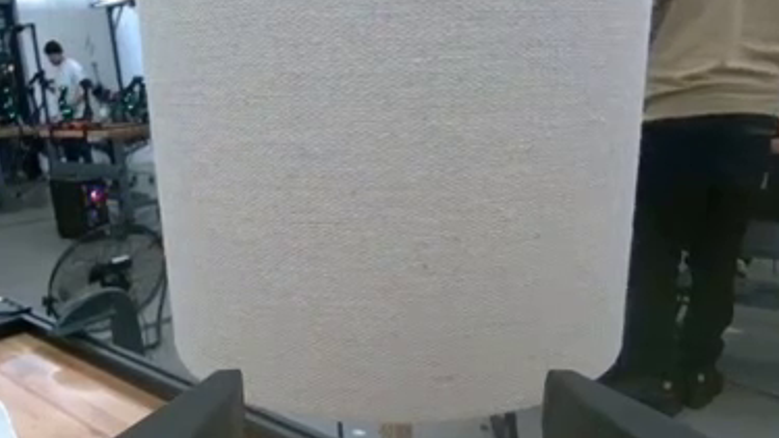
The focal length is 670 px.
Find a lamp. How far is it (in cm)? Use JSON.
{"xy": [393, 50], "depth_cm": 17.1}
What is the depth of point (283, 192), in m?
0.185
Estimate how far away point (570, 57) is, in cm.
17.4
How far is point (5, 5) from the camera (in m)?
4.641
